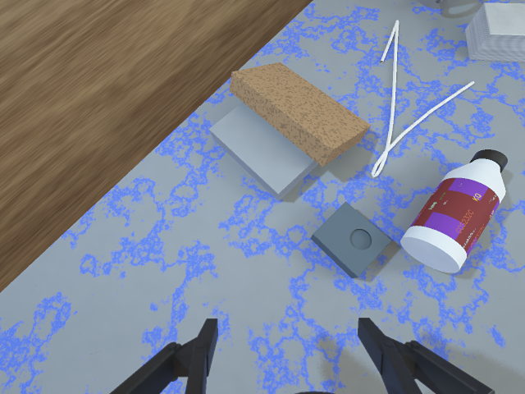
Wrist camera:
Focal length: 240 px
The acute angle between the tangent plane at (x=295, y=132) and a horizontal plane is 64 deg.
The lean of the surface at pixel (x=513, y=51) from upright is 0 deg.
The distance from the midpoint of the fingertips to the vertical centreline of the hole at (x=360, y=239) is 11 centimeters.
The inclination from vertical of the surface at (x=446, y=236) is 81 deg.
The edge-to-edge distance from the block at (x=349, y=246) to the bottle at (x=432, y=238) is 1 centimeter.
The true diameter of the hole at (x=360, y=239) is 2 centimeters.
